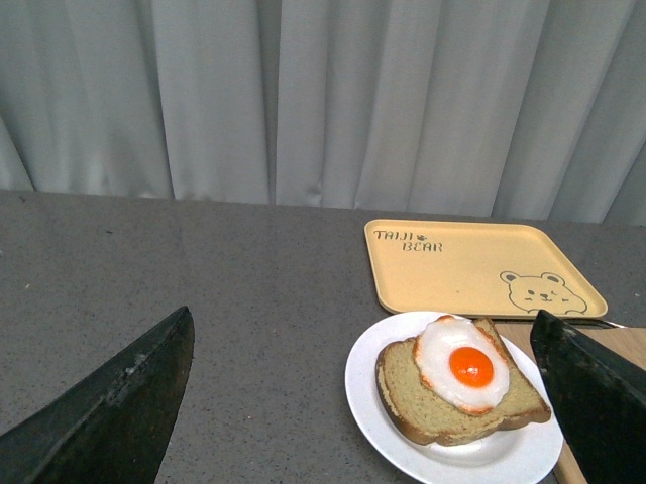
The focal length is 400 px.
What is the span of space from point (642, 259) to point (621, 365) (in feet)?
2.451

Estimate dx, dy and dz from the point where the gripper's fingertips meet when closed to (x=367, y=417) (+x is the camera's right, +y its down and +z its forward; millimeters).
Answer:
(30, 134, 257)

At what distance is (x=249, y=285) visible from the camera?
1.786 feet

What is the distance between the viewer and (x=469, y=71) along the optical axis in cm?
60.2

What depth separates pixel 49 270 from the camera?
55.1cm

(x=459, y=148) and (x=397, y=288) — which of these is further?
(x=459, y=148)

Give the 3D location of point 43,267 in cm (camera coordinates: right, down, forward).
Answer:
(-38.7, 2.8, 55.4)

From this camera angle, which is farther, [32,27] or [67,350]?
[32,27]

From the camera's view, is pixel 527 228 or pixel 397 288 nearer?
pixel 397 288

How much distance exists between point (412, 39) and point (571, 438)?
1.945 feet

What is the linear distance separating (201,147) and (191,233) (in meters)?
0.150

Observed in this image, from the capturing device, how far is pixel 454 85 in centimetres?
61.5

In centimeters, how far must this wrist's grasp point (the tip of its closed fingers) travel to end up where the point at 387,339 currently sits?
35.1

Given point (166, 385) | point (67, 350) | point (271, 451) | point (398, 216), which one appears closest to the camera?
point (166, 385)

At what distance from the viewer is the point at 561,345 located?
0.284 ft

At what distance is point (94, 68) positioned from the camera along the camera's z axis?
598mm

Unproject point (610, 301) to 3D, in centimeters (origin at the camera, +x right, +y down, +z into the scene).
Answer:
(40.3, 7.6, 55.9)

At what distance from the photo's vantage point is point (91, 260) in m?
0.573

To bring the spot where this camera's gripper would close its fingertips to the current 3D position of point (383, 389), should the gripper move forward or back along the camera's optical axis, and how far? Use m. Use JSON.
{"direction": "forward", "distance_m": 0.278}

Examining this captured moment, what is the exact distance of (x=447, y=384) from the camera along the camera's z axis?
0.357 meters

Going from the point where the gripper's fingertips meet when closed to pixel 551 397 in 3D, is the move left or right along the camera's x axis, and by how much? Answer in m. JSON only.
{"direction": "right", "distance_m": 0.042}

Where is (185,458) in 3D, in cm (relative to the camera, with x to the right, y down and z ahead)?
(-11.8, 18.1, 34.3)

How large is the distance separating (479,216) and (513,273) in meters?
0.180

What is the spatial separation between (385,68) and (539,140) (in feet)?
0.985

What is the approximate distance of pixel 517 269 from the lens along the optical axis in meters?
0.612

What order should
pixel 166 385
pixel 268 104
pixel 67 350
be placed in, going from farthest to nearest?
pixel 268 104 → pixel 67 350 → pixel 166 385

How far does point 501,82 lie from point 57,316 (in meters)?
0.689
